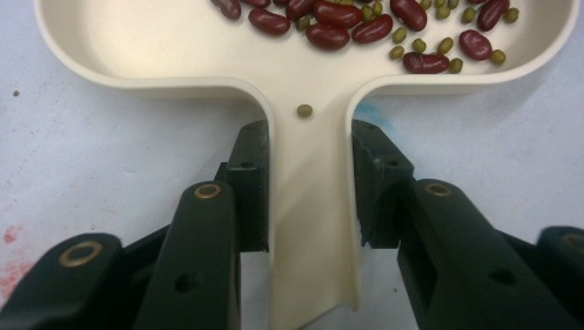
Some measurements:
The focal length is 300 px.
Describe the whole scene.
A cream-colored tray with a narrow channel sits on a pale surface marked with red and blue smudges. Dark red beans and small green ones are mixed together in the wide part, and a single small green one lies at the top of the channel. Dark gripper fingers are on either side of the channel.
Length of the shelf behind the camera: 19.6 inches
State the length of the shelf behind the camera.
19.6 inches
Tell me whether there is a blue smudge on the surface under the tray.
Yes, there is a faint blue smudge on the surface.
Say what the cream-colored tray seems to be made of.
Smooth, hard plastic
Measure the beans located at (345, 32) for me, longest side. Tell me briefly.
Approximately 0.015 m.
